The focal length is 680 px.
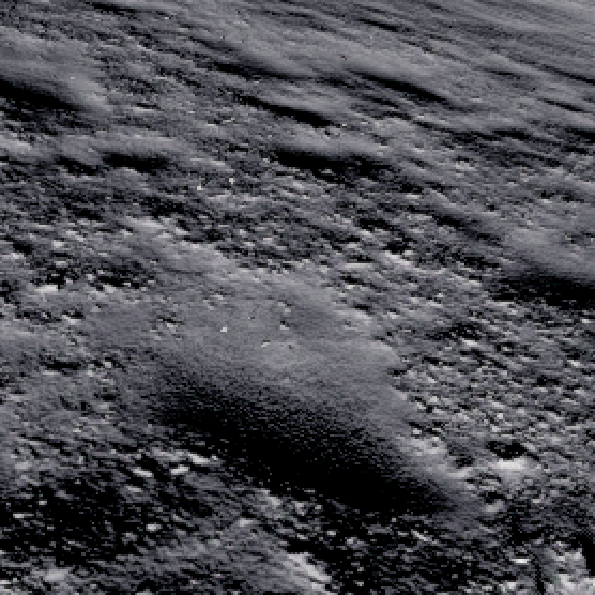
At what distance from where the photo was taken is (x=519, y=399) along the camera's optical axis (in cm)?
348

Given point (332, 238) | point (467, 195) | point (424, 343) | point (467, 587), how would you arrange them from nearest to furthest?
1. point (467, 587)
2. point (424, 343)
3. point (332, 238)
4. point (467, 195)

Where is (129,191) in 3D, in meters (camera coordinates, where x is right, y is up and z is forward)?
(-1.07, 0.70, 4.48)

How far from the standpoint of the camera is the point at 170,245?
405cm

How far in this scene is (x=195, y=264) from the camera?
3.93m

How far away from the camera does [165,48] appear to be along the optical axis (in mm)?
7127

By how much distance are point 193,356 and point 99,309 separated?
55 cm

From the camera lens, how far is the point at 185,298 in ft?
12.0

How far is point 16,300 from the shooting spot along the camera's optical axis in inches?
134

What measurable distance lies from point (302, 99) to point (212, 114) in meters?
1.16

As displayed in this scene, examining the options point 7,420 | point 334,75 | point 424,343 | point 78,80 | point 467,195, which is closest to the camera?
point 7,420

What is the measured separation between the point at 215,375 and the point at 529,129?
5.55 metres

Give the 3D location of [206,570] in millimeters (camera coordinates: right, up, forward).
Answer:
(-298, -913, 2432)

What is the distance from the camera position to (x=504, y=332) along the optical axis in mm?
3942

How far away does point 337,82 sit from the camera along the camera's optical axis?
733cm

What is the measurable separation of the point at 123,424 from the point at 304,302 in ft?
4.22

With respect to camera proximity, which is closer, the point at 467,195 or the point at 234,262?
the point at 234,262

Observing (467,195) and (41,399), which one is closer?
(41,399)

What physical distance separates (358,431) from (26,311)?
1.66m

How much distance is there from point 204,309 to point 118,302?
422mm

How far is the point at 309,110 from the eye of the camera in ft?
21.1

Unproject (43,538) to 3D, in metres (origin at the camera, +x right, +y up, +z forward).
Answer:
(-0.84, -0.79, 2.44)

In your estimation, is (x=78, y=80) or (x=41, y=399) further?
(x=78, y=80)
